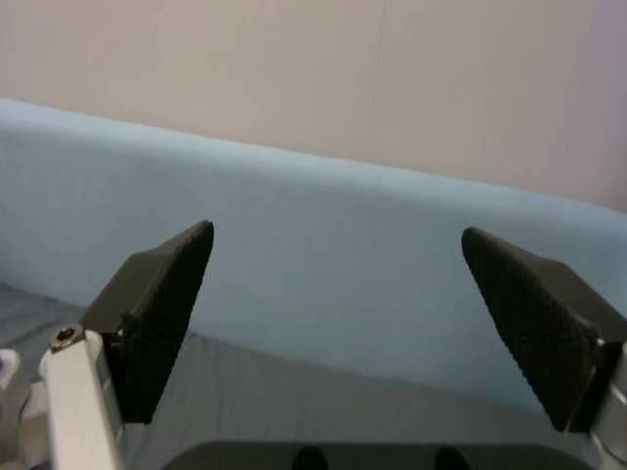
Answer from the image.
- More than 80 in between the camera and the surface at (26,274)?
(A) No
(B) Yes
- A
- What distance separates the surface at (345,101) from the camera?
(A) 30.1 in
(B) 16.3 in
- A
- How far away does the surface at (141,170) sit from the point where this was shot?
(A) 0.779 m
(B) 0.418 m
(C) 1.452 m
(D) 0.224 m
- A
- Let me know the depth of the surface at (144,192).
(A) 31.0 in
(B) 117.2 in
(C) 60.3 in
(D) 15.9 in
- A
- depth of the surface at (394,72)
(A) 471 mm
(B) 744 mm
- B
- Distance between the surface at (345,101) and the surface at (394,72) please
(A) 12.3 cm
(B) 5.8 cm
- A
